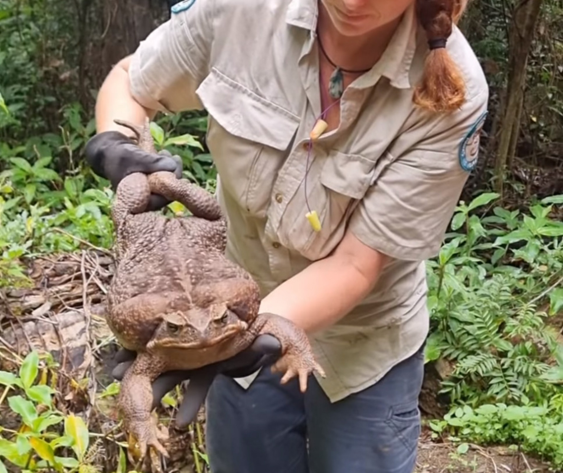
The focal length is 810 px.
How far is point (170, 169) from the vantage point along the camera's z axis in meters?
1.94

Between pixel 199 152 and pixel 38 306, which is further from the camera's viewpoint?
pixel 199 152

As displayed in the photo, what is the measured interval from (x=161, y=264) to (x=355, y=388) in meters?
0.77

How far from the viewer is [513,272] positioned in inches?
163

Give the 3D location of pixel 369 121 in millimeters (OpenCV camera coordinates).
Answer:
(202, -263, 1836)

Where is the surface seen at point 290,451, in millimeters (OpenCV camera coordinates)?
(27, 641, 2404)

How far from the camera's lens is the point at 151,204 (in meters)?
1.89

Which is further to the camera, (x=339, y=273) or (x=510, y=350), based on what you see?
(x=510, y=350)

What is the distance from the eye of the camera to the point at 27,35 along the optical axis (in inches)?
227

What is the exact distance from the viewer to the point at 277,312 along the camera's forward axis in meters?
1.70

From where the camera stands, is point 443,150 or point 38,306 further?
point 38,306

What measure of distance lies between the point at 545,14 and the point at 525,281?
2.01 metres

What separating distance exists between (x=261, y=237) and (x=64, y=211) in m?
2.06

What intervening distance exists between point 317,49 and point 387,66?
0.20 m

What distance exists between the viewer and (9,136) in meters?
5.54

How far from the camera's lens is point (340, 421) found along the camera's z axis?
2.18 meters

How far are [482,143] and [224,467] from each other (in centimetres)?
345

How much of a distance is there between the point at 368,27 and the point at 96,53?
4.28 metres

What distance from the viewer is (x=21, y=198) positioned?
4180 millimetres

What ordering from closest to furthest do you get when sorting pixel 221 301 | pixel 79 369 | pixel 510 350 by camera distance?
pixel 221 301 → pixel 79 369 → pixel 510 350

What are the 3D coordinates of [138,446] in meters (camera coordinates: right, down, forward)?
(-0.29, 0.43, 1.65)

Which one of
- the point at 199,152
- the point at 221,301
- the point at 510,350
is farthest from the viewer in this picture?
the point at 199,152

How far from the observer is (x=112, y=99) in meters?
2.16
